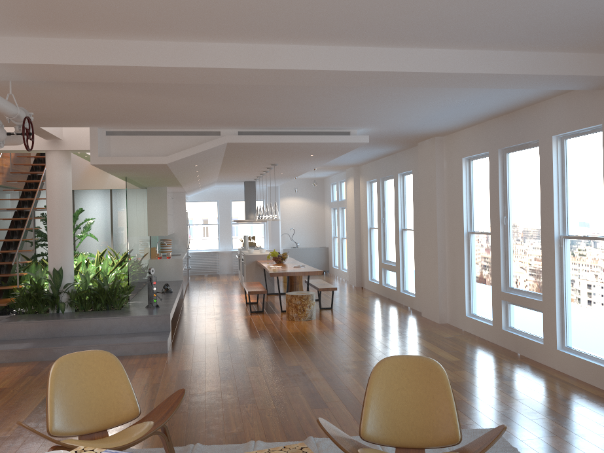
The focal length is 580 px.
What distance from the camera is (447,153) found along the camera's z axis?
8234mm

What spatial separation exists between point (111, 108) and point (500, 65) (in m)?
3.66

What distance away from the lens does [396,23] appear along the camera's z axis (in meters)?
3.68

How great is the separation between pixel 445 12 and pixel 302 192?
525 inches

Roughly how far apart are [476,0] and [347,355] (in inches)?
170

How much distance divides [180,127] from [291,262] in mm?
5099

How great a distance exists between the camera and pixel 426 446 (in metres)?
3.21

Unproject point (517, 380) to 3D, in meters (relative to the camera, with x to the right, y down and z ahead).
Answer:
(2.04, 1.45, 5.48)

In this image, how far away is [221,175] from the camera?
40.8ft

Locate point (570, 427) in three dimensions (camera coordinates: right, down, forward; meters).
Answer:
(1.96, 1.47, 4.25)

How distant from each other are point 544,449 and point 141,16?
3.78 meters

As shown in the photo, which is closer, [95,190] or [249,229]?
[95,190]

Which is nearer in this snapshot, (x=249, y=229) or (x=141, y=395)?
(x=141, y=395)

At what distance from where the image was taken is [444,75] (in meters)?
4.37

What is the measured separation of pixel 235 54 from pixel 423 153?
534 centimetres

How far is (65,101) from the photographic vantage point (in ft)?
17.7

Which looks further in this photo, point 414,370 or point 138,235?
point 138,235

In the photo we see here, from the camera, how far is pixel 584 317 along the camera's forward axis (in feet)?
17.9

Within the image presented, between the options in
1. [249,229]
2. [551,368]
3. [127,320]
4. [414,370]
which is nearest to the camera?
[414,370]

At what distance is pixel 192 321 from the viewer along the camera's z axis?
9.08 metres

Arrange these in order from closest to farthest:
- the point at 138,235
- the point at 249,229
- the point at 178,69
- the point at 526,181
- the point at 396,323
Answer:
the point at 178,69 < the point at 526,181 < the point at 396,323 < the point at 138,235 < the point at 249,229

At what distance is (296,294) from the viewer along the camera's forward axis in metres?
8.92

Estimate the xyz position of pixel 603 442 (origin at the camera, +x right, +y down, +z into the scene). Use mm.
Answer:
(2045, 1469, 3945)
